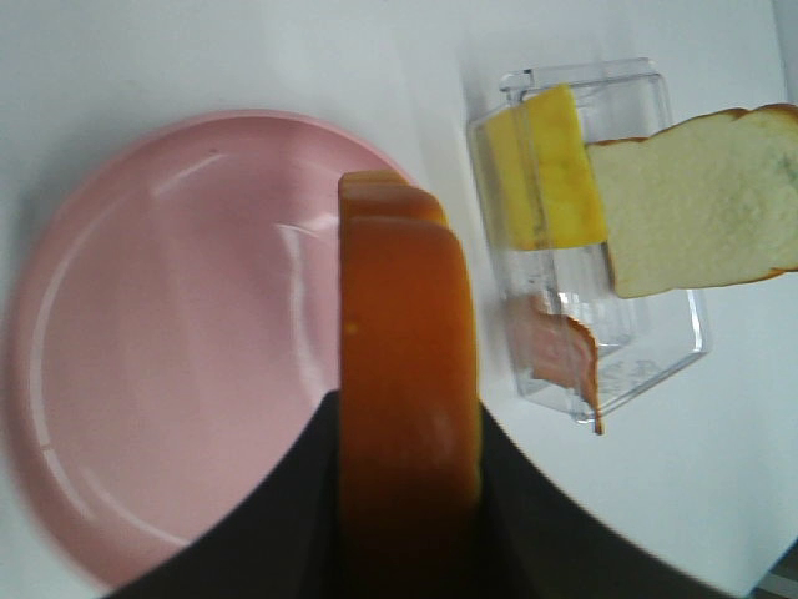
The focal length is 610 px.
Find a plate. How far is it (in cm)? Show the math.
Location: (172, 325)
Edge pixels: (34, 511), (330, 126)
Apparent size = sqrt((330 - 34)^2 + (511 - 126)^2) = 486 px
Physical size: about 19.0 cm
Distance from the camera = focal length * physical size / apparent size = 610 * 19.0 / 486 = 23.8 cm
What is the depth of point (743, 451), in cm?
53.8
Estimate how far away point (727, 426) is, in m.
0.525
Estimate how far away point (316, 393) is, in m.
0.297
